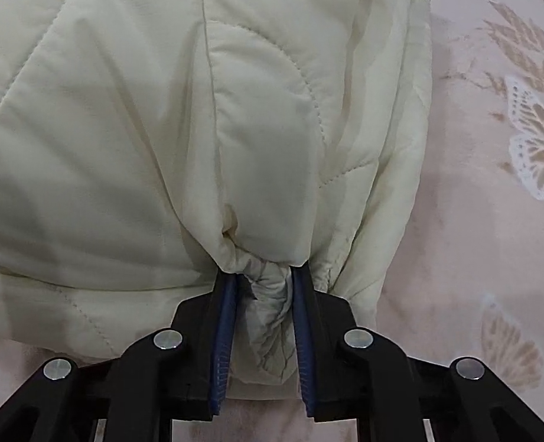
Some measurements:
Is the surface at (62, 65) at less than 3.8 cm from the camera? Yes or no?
no
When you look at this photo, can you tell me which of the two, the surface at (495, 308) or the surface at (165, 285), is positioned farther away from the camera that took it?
the surface at (495, 308)
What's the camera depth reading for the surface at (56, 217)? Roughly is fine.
around 9 cm
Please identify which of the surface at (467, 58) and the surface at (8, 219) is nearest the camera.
the surface at (8, 219)
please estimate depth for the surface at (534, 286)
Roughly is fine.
around 14 cm
